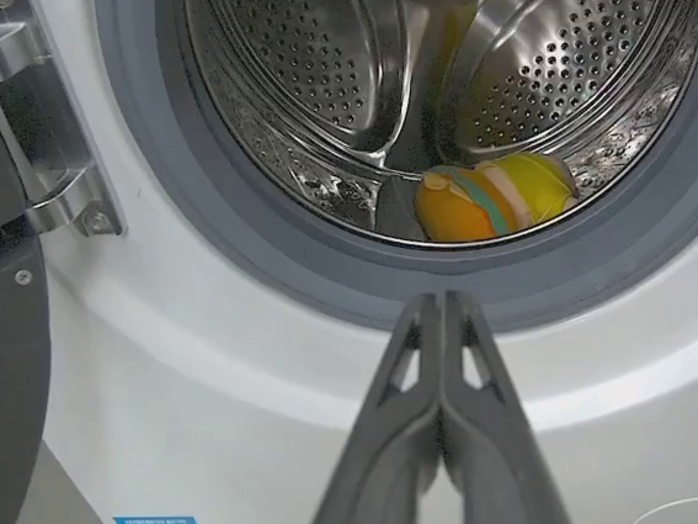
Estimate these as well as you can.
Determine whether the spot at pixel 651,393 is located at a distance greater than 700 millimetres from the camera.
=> No
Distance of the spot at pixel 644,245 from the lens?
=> 332 millimetres
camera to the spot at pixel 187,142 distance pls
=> 336 millimetres
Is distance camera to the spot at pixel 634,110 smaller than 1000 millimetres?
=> Yes
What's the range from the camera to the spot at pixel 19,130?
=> 337 millimetres
